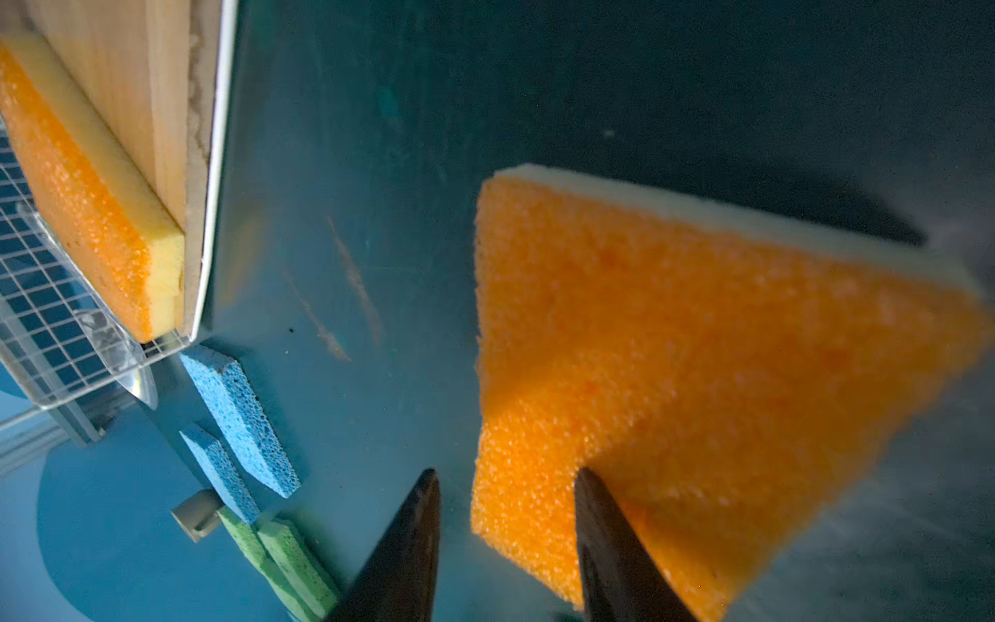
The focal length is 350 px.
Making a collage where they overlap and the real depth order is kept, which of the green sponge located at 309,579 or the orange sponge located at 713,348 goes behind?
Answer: the green sponge
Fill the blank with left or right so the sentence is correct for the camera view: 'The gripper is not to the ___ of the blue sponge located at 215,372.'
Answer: left
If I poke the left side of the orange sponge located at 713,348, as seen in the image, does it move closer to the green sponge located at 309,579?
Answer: no
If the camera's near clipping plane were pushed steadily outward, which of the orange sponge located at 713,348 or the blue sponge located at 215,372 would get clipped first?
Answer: the orange sponge
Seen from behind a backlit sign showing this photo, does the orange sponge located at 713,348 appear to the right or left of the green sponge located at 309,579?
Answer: left
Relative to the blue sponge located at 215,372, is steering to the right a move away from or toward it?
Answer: away from
